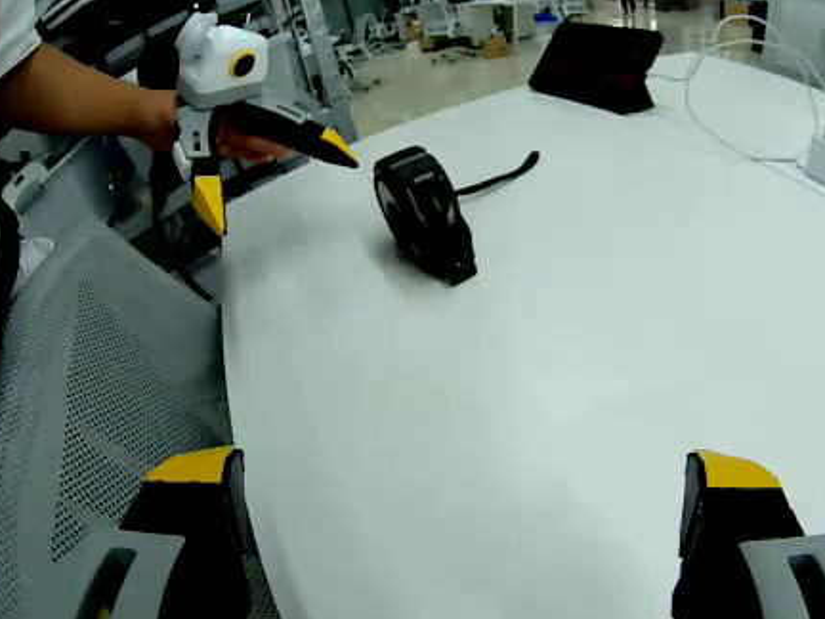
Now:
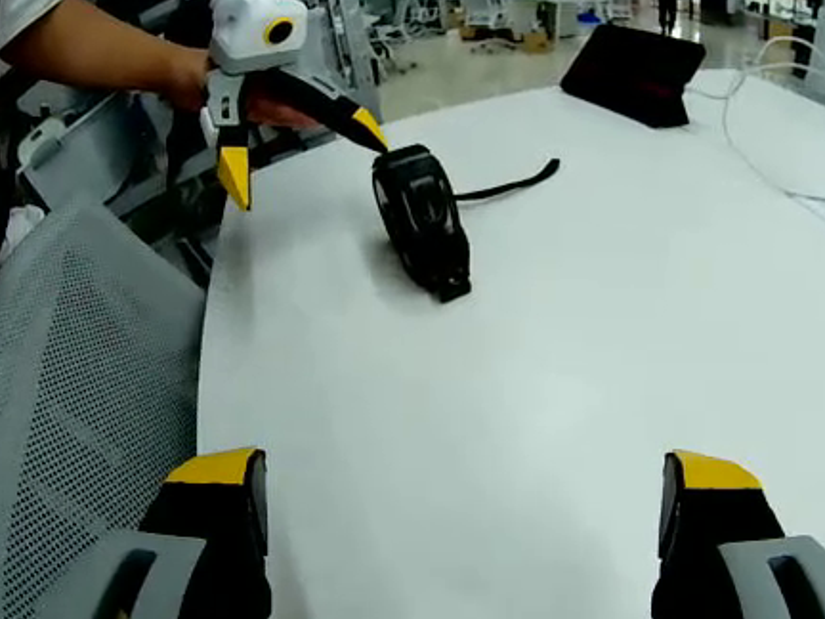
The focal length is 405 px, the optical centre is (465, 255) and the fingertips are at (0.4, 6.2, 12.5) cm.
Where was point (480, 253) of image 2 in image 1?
[479, 240]
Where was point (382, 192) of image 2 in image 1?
[387, 191]
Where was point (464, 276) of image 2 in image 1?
[470, 260]
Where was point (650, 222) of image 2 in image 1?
[629, 197]
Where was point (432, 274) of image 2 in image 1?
[439, 261]
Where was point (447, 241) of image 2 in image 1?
[450, 231]
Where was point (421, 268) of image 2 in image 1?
[428, 257]
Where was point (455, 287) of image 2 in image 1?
[463, 270]
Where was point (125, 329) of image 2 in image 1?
[142, 348]
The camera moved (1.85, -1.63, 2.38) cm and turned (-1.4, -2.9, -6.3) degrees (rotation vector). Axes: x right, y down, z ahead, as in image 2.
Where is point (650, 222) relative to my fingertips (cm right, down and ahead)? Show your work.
Same point in image 1: (629, 197)
Lens distortion: small
With the camera's turn undone = (629, 197) rotated by (1.4, 2.9, 6.3) degrees = (660, 205)
Shift in y = 205 - 222 = -17 px
Pixels from centre = 205 - 255 = -50 px
Depth = (focal length · move down - pixels from centre · move ahead) / shift = (405 · (-1.63) - (-50) · 2.38) / (-17) = (-660.15 - (-119)) / (-17) = -541.15 / (-17) = 31.8 cm
Right of the camera ≈ 15.7 cm
Down from the camera ≈ -2.8 cm
Offset = (right, down, depth) - fingertips = (15.7, -2.8, 31.8) - (0.4, 6.2, 12.5) = (15.3, -9.0, 19.3) cm
Between the fingers? no
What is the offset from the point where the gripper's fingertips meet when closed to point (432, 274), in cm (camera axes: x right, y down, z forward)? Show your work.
Same point in image 1: (439, 261)
Lens distortion: small
With the camera's turn undone = (439, 261) rotated by (1.4, 2.9, 6.3) degrees = (460, 249)
Shift in x = 460 - 432 = 28 px
Pixels from centre = 460 - 465 = -5 px
Depth = (focal length · move right - pixels from centre · move ahead) / shift = (405 · 1.85 - (-5) · 2.38) / 28 = (749.25 - (-11.9)) / 28 = 761.15 / 28 = 27.2 cm
Right of the camera = (x - centre x) · depth / focal length = (432 - 465) · 27.2 / 405 = -2.2 cm
Down from the camera = (y - centre y) · depth / focal length = (274 - 255) · 27.2 / 405 = 1.3 cm
Offset = (right, down, depth) - fingertips = (-2.2, 1.3, 27.2) - (0.4, 6.2, 12.5) = (-2.6, -4.9, 14.7) cm
Between the fingers? no
